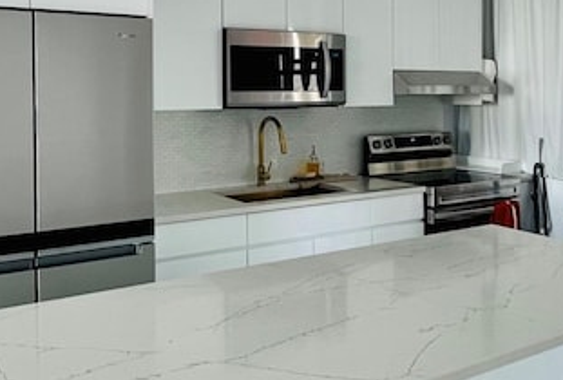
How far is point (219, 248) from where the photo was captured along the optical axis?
3251mm

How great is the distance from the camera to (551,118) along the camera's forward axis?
14.1 feet

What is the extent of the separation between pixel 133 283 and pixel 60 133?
0.69 metres

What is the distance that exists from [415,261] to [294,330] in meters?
0.72

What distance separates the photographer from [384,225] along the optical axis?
3.79m

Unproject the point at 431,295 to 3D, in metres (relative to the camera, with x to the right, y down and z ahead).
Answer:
(0.40, 0.28, 1.80)

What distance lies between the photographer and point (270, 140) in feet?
13.6

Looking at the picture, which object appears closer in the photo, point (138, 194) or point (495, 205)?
point (138, 194)

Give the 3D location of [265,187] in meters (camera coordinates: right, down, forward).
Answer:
(-0.10, -0.02, 4.02)

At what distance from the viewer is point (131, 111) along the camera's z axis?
272 cm

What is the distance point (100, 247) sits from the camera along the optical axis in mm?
2717

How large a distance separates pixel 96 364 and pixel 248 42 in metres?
2.44

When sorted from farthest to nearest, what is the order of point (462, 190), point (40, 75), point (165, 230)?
1. point (462, 190)
2. point (165, 230)
3. point (40, 75)

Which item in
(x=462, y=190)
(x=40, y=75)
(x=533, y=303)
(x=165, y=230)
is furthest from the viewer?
(x=462, y=190)

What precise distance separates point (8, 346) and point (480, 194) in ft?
10.3

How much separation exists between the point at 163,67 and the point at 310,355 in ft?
7.43

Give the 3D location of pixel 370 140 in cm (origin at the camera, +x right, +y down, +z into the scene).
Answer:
(60, -34, 450)

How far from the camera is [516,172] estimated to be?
4485 mm

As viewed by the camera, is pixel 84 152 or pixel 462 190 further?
pixel 462 190

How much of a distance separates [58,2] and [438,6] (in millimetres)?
2627

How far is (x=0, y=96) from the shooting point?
8.00ft

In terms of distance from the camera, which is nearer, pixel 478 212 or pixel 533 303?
pixel 533 303

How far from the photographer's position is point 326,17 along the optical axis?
385 cm
